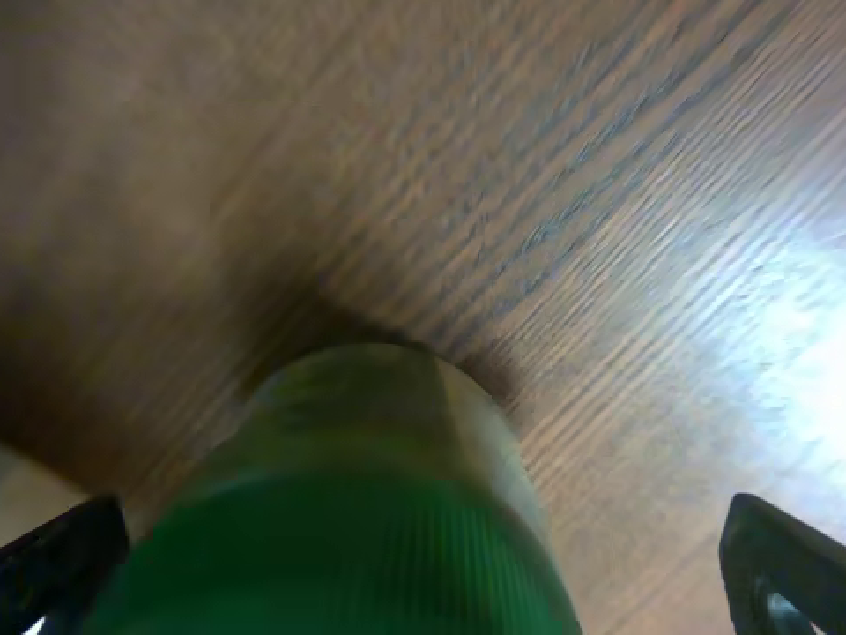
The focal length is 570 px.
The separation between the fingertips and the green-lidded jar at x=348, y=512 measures 3.6cm.
